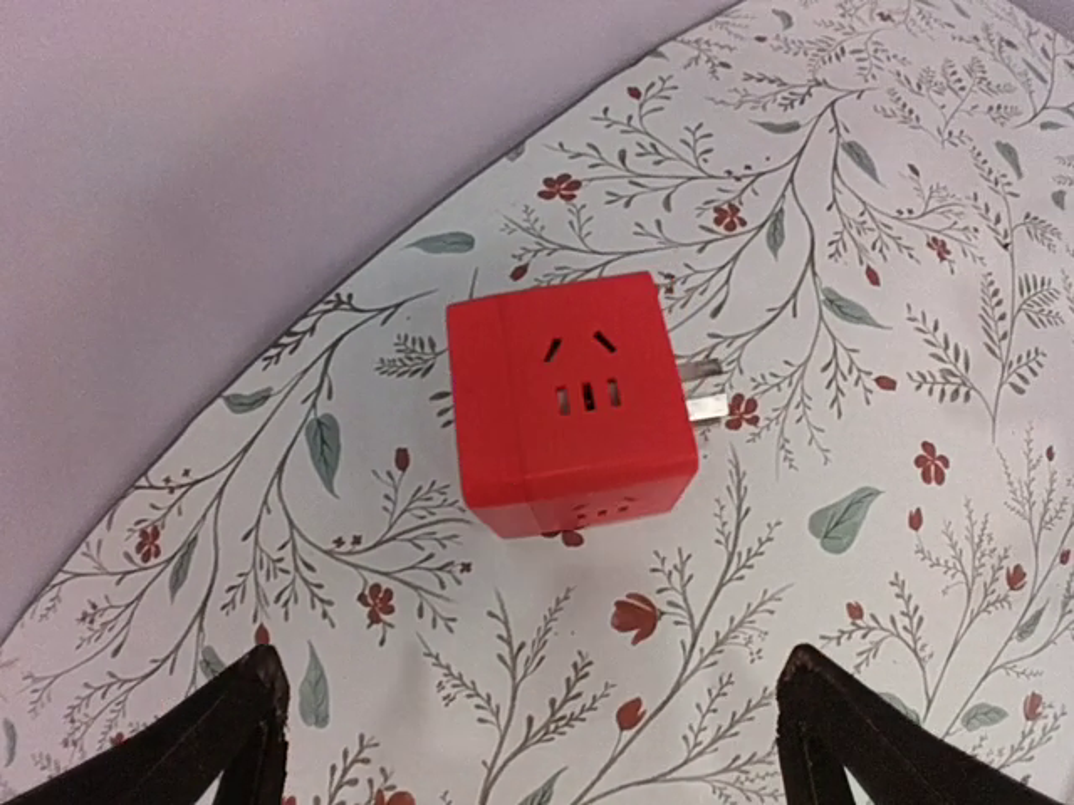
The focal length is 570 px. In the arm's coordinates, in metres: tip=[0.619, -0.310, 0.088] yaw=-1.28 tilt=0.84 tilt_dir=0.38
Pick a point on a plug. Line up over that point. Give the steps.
Plug: pixel (576, 418)
Where the gripper would land: (558, 661)
Error right in the image ≈ 0.008 m
Error up in the image ≈ 0.061 m
Image right, in the arm's axes = (cos(yaw), sin(yaw)) = (cos(-1.28), sin(-1.28)) = (0.287, -0.958)
Image up, in the arm's axes = (-sin(yaw), cos(yaw)) = (0.958, 0.287)
Move = error right × image right + error up × image up = 0.008 × (0.287, -0.958) + 0.061 × (0.958, 0.287) = (0.061, 0.010) m
Target = tip + move = (0.619, -0.310) + (0.061, 0.010) = (0.680, -0.300) m
Length of the move = √(0.061² + 0.010²) = 0.062 m
Lined up already (within 0.02 m)? 0.062 ≥ 0.02, so no
